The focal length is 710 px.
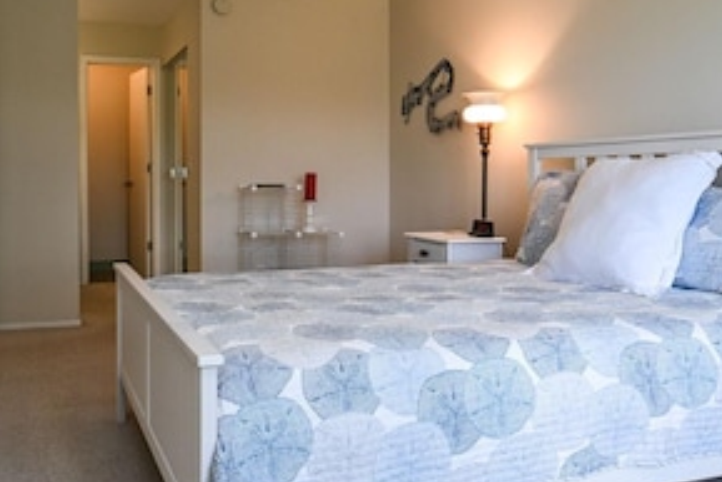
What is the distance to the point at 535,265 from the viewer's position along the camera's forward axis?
9.85 ft

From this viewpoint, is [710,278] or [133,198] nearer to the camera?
[710,278]

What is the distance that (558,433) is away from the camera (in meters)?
1.94

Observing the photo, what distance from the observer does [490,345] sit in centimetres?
189

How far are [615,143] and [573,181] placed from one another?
0.24 m

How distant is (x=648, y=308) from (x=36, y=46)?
12.8ft

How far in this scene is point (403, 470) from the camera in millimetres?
1756

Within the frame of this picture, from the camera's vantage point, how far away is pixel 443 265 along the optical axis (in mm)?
3283

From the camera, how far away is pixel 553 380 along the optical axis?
1.93m

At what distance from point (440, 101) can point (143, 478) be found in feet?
10.2

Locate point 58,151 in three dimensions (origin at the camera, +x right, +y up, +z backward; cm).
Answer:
(-203, 60, -455)

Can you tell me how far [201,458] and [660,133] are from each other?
245cm

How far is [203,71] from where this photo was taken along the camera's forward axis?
4.82 metres

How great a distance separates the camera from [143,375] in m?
2.43

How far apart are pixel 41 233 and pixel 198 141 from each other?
1241 millimetres

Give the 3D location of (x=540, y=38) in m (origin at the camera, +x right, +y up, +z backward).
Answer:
(0.94, 1.09, -3.85)

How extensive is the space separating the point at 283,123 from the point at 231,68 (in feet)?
1.82

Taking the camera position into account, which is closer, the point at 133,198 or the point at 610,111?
the point at 610,111

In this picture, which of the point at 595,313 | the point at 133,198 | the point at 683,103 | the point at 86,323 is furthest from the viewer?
the point at 133,198

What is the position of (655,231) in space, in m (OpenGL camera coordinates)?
(0.97, 0.05, -2.54)

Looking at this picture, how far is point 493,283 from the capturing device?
9.02 feet

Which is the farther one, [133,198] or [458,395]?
[133,198]

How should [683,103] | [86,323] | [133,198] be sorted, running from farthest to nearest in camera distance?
[133,198]
[86,323]
[683,103]
